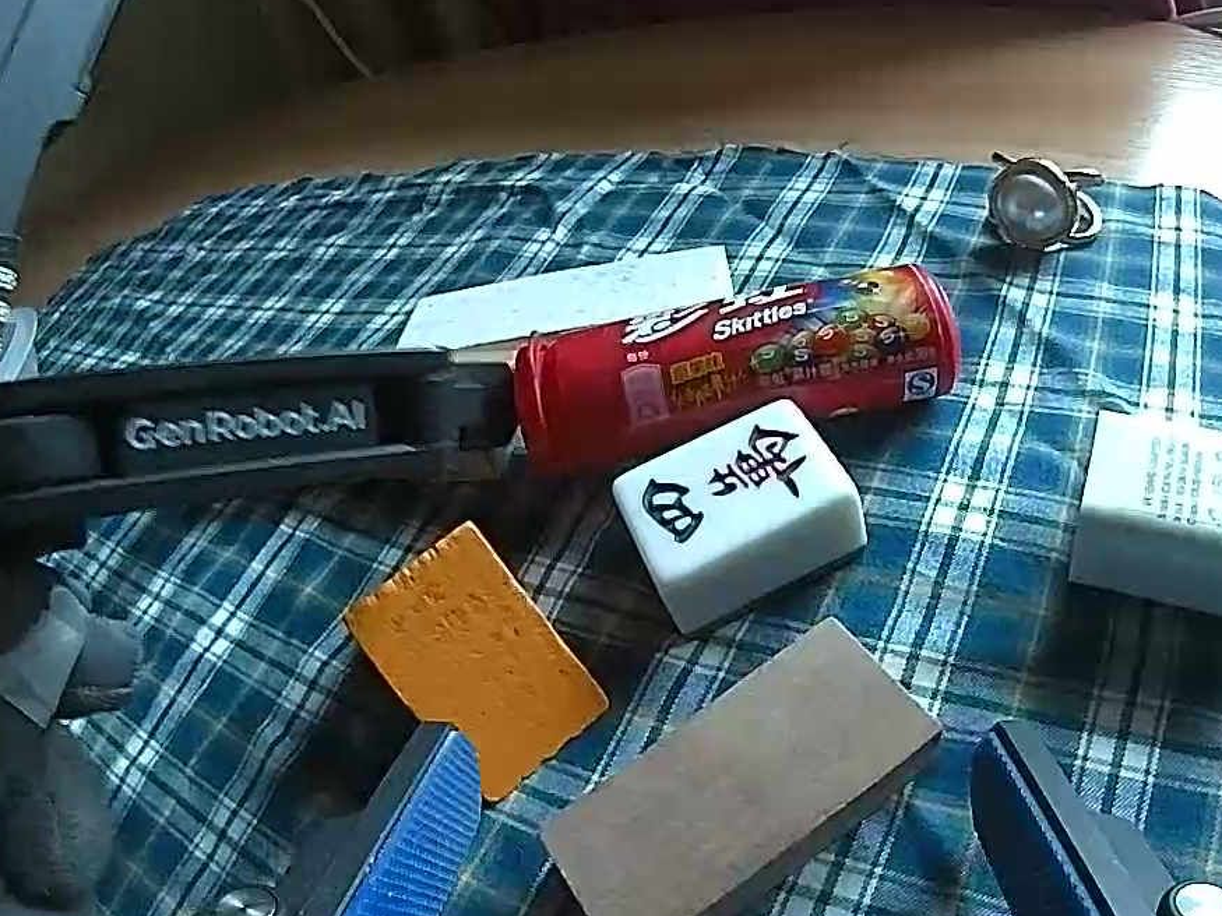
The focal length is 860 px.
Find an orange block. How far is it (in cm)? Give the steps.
Position in the image: (465, 648)
Endpoints: (403, 567), (548, 755)
Size in pixels = √((548 − 403)² + (755 − 567)²) = 237 px
Actual size ≈ 4.2 cm
Depth = focal length × actual size ÷ size in pixels = 860 × 4.2 ÷ 237 = 15.2 cm
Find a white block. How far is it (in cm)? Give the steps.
Position in the image: (753, 503)
Endpoints: (644, 561), (839, 463)
Size in pixels = √((839 − 644)² + (561 − 463)²) = 218 px
Actual size ≈ 3.8 cm
Depth = focal length × actual size ÷ size in pixels = 860 × 3.8 ÷ 218 = 15.0 cm
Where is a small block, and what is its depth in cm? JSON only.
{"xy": [675, 844], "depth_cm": 11.5}
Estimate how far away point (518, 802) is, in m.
0.143
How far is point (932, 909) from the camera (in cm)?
11.7
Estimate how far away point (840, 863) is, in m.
0.125
